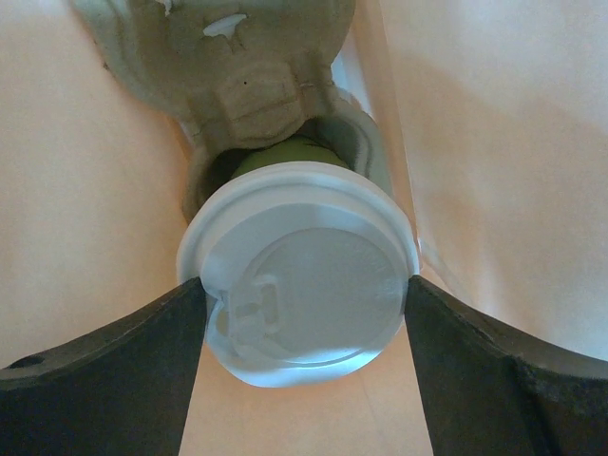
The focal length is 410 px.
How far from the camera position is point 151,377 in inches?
3.80

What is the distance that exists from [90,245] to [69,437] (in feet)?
0.610

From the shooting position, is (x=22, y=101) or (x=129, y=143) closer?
(x=22, y=101)

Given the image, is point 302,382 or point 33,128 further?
point 33,128

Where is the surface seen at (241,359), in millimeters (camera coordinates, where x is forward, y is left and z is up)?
(145, 22, -47)

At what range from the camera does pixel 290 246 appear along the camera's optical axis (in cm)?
13.7

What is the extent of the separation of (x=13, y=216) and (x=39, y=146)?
0.131 feet

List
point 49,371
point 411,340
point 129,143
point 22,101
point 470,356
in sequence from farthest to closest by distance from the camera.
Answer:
point 129,143
point 22,101
point 411,340
point 470,356
point 49,371

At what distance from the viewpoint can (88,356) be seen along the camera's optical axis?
0.076 m

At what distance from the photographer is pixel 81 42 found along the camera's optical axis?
0.185 metres

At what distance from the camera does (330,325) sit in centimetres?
14.6

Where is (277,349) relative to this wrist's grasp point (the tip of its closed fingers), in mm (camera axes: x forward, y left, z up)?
(-3, 9, -23)

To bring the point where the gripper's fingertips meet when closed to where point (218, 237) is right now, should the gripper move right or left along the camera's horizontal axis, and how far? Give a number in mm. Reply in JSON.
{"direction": "left", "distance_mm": 28}

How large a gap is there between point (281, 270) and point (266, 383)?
4.4cm

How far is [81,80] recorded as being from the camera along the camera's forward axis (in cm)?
19.2

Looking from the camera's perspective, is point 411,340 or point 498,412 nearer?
point 498,412

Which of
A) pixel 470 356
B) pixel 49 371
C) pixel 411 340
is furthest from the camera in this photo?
pixel 411 340

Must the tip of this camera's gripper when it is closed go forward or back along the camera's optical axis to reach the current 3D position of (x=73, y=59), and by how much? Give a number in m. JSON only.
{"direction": "forward", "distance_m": 0.038}

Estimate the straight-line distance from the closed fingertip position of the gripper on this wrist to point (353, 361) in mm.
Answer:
34

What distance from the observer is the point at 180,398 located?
116 millimetres

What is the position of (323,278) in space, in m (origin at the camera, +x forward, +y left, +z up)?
(0.142, -0.007, -0.018)

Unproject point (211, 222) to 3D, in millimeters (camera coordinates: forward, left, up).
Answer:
(137, 31, 2)

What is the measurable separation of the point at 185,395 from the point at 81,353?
0.051m

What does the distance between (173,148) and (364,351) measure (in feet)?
0.485

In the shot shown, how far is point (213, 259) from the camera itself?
13.6 centimetres

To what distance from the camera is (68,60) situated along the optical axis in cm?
18.6

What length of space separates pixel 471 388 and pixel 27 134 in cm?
21.3
